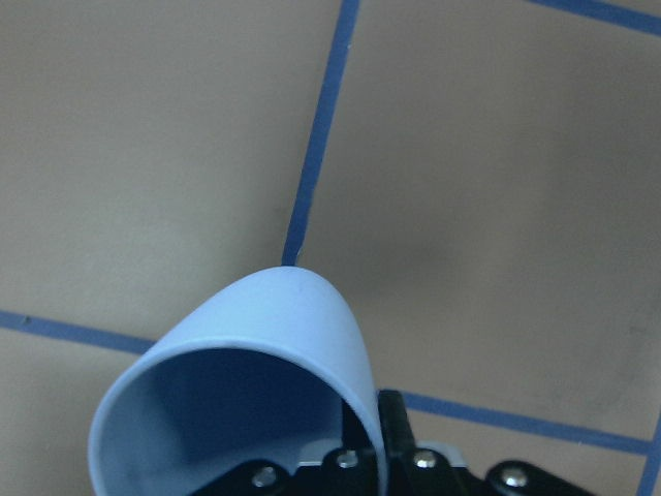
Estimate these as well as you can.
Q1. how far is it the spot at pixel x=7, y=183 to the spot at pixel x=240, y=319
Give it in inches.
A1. About 7.8 inches

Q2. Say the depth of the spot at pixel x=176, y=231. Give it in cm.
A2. About 26.5 centimeters

